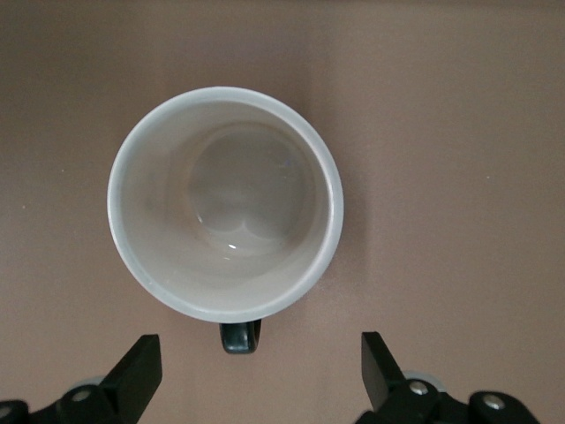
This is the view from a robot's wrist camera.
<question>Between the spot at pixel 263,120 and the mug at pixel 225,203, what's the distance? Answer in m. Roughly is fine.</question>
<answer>approx. 0.06 m</answer>
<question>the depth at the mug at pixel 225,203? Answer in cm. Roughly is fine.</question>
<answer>approx. 22 cm</answer>
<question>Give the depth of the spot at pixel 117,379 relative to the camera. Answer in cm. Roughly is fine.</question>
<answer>approx. 11 cm</answer>
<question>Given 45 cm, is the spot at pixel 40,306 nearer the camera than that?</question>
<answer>yes</answer>
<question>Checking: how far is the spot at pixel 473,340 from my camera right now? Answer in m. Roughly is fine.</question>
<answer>approx. 0.23 m</answer>
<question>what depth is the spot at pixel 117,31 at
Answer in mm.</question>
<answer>approx. 207 mm</answer>
